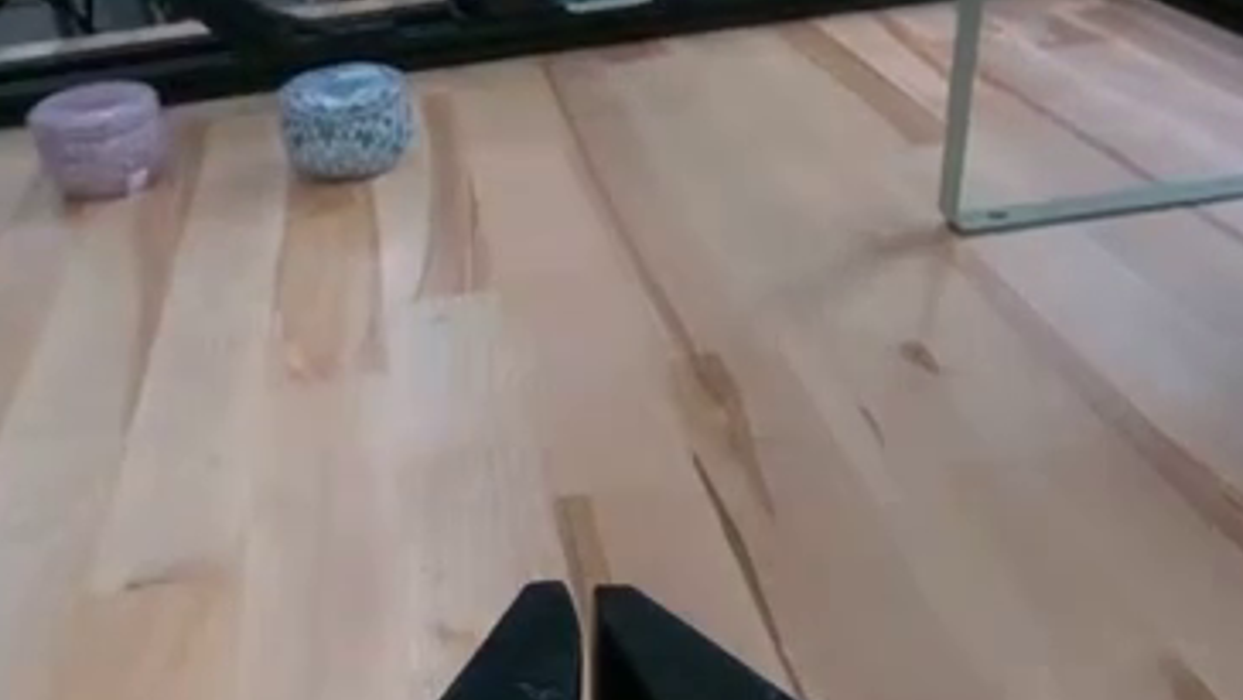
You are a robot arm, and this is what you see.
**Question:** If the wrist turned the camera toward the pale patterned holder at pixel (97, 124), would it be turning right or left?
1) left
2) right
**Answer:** 1

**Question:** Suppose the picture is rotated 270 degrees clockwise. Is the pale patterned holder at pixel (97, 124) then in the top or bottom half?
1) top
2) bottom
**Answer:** 2

